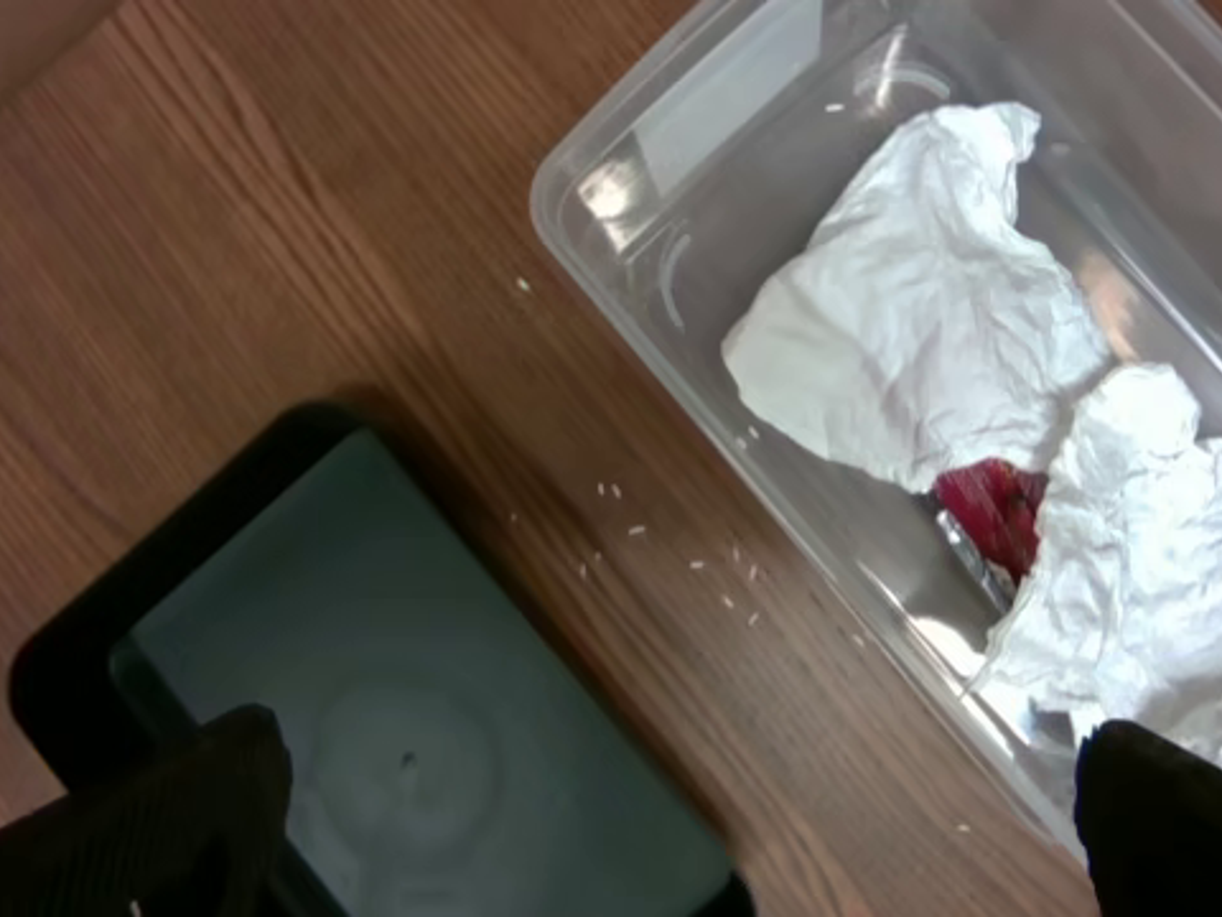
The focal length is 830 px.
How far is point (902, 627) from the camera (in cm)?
34.1
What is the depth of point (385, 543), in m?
0.354
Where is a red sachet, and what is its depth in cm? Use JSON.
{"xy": [986, 492], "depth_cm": 30.7}
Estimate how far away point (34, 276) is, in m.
0.370
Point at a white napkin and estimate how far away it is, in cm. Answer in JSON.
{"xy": [915, 347], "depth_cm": 30.5}
